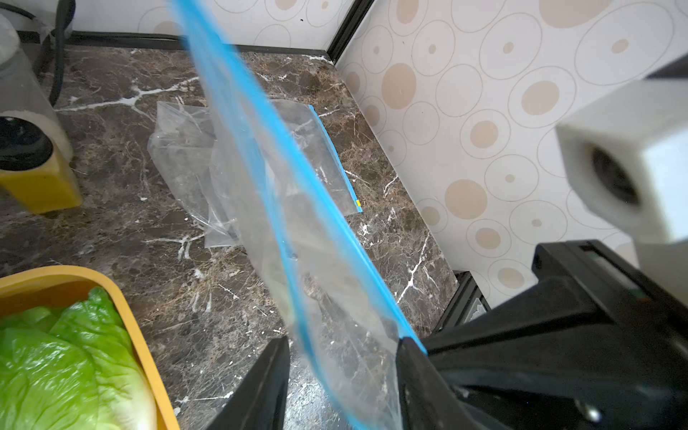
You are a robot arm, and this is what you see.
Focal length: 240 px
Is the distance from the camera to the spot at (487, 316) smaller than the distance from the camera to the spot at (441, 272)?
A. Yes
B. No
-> A
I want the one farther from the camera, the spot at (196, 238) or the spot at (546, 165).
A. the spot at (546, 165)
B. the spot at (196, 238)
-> A
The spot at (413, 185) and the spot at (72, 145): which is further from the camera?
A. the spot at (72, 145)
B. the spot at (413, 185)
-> B
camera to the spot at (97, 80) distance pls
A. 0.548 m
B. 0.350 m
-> B
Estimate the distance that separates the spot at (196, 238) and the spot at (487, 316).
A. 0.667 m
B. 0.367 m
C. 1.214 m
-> B
